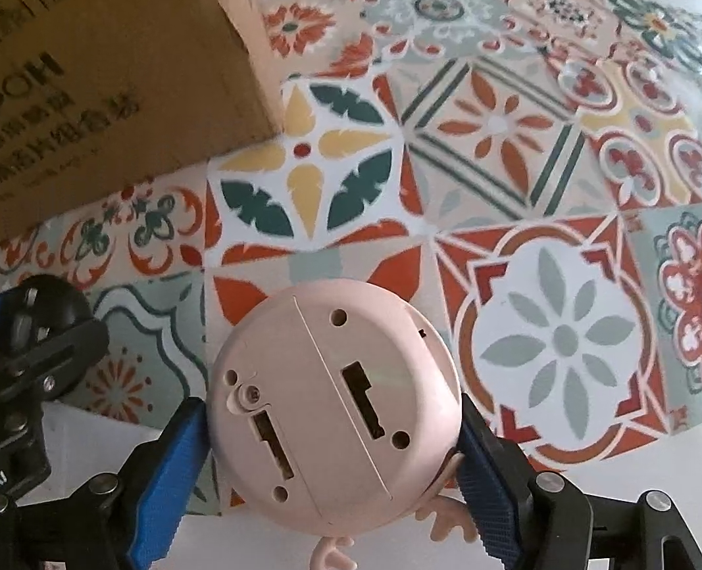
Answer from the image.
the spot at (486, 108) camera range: 17.4 cm.
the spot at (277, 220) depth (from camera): 16.5 cm.
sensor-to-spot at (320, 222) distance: 16.3 cm.
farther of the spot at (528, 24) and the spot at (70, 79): The spot at (528, 24).
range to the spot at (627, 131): 16.4 cm.
